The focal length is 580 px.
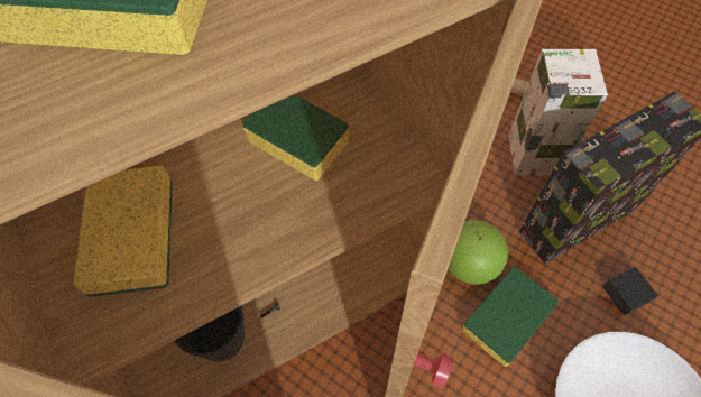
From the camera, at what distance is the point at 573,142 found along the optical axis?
0.779 m

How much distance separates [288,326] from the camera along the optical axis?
2.436ft

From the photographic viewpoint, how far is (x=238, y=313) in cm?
70.6

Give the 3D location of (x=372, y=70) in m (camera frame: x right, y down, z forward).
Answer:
(0.023, -0.135, 0.603)

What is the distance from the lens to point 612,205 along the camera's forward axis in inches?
28.17

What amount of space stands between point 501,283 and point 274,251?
1.158 ft

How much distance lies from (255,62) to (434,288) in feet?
0.505

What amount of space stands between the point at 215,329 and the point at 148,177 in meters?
0.280

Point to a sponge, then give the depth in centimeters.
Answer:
[509, 315], 73.1 centimeters

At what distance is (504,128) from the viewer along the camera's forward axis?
897 millimetres

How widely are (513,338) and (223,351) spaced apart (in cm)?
34.8

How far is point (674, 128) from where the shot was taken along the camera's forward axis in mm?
644

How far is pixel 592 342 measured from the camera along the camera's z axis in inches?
27.61

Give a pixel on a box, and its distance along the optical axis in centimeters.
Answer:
(555,109), 71.5 centimeters

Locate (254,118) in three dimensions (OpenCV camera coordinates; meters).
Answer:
(-0.094, -0.078, 0.558)

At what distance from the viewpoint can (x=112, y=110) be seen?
0.296 metres
